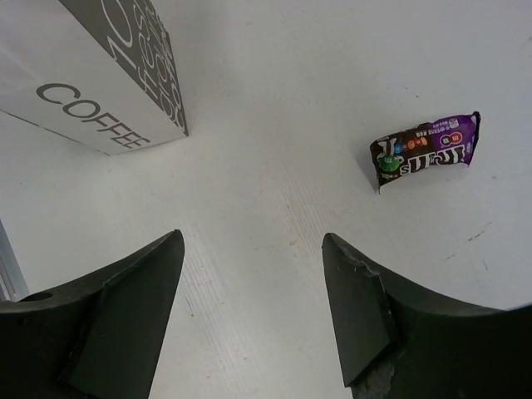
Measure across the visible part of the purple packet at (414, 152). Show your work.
Physical size ≈ 10.7 cm
Opposite edges: (374, 164), (478, 135)
Size in pixels = √((478 - 374)² + (164 - 135)²) = 108 px
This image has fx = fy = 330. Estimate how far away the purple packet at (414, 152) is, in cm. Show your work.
Distance = focal length × physical size / size in pixels = 330 × 10.7 / 108 = 32.7 cm
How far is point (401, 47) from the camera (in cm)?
37.1
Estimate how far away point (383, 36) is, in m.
0.373
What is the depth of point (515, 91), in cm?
36.5
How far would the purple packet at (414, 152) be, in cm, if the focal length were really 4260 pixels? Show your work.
Distance = focal length × physical size / size in pixels = 4260 × 10.7 / 108 = 422.1 cm
